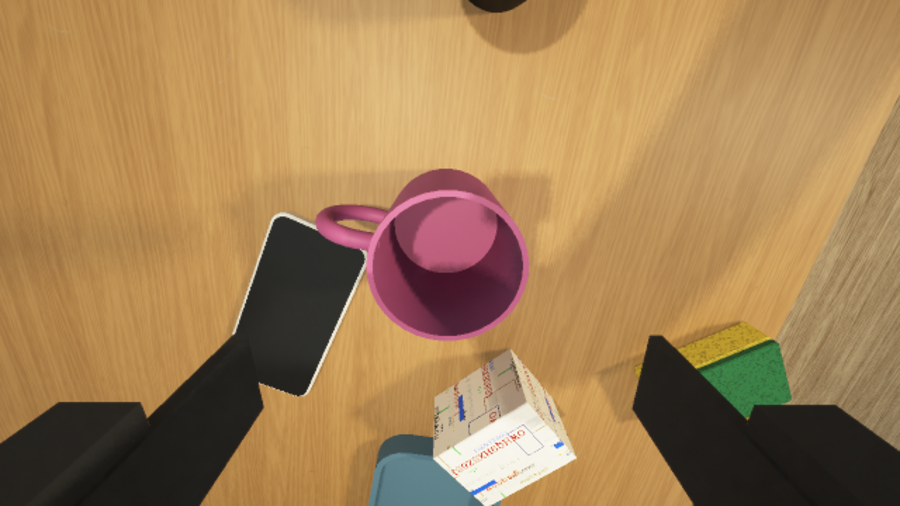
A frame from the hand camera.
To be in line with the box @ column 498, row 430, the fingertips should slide 3 cm to the right.
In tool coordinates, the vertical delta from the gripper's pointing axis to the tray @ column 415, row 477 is 26 cm down.
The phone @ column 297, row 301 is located 21 cm from the end effector's fingertips.
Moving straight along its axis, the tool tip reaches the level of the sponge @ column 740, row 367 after 15 cm.
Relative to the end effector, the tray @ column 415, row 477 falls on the left.
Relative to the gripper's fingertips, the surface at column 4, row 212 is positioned 31 cm to the left, 0 cm up and 17 cm forward.
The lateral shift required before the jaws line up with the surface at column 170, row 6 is 17 cm to the left.
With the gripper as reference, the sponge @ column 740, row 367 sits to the right.
